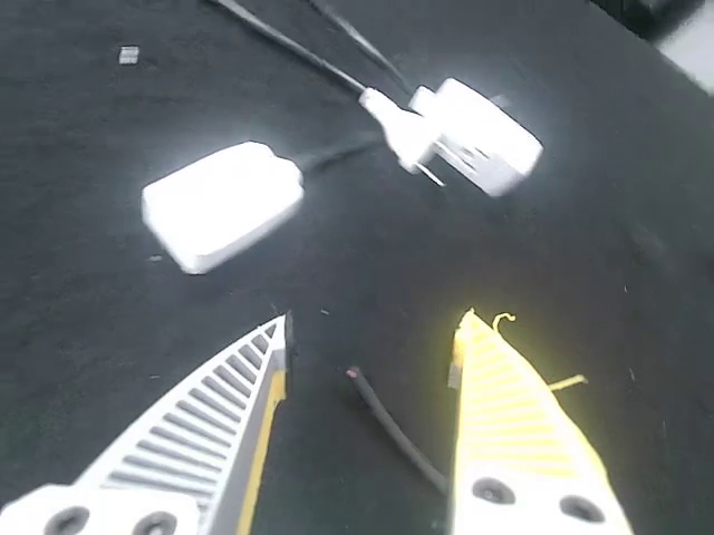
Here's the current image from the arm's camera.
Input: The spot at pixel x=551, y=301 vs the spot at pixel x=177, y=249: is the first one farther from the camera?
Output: yes
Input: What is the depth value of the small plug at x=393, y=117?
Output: about 22.3 cm
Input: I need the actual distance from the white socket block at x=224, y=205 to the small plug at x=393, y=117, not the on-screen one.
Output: about 9.0 cm
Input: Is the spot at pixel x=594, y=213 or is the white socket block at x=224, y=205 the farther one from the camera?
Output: the spot at pixel x=594, y=213
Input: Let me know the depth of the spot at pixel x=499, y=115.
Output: about 22.1 cm
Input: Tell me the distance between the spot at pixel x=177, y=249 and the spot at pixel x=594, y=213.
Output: about 20.7 cm
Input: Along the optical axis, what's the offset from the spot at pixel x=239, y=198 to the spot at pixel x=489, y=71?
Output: about 10.4 cm
